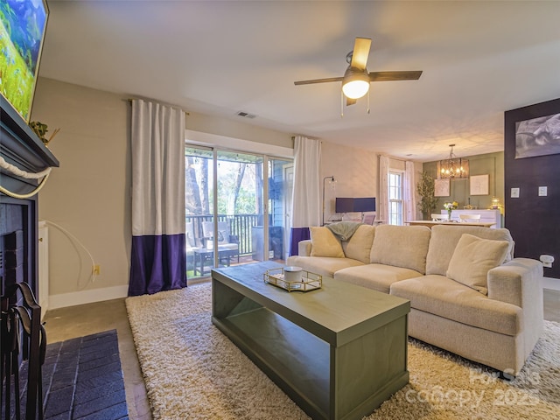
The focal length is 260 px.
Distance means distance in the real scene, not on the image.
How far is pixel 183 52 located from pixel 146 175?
156 cm

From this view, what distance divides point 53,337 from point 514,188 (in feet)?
18.5

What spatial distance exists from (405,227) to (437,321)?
119 cm

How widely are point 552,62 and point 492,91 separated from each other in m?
0.61

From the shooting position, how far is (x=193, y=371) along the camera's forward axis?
167cm

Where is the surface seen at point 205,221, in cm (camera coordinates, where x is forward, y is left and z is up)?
(395, 114, -18)

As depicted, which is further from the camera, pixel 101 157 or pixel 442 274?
pixel 101 157

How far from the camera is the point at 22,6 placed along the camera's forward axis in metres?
1.25

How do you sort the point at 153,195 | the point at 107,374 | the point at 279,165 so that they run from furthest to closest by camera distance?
the point at 279,165 > the point at 153,195 > the point at 107,374

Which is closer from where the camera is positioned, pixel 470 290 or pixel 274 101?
pixel 470 290

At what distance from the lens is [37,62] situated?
161cm

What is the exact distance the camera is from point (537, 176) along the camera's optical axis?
353 centimetres

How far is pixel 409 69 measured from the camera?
260 cm

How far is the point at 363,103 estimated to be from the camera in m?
3.50

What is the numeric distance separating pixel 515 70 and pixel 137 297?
4.73m

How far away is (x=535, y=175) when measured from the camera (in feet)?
11.6

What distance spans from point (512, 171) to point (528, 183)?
0.82ft

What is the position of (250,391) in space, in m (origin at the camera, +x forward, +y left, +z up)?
(1.47, 0.17, -1.03)

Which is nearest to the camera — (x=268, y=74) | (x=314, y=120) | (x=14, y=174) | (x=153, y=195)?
(x=14, y=174)

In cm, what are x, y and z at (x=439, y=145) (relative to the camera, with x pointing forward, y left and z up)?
(573, -351, 142)

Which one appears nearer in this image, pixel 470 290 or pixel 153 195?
pixel 470 290

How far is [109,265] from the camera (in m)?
3.11

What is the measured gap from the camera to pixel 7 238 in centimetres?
157
